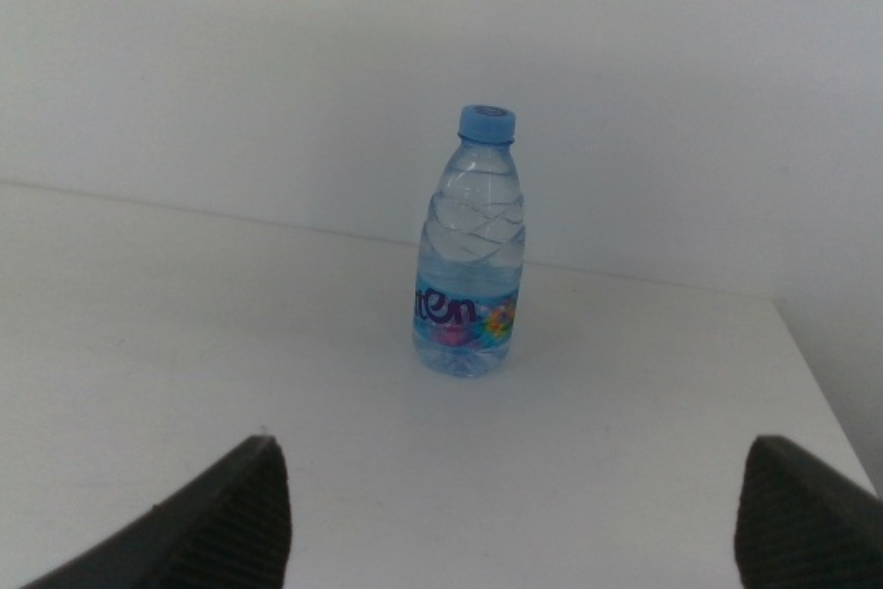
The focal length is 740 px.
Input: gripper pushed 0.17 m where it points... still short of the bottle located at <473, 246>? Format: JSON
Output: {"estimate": true}
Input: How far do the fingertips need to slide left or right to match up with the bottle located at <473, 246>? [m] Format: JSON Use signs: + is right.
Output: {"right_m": -0.009}
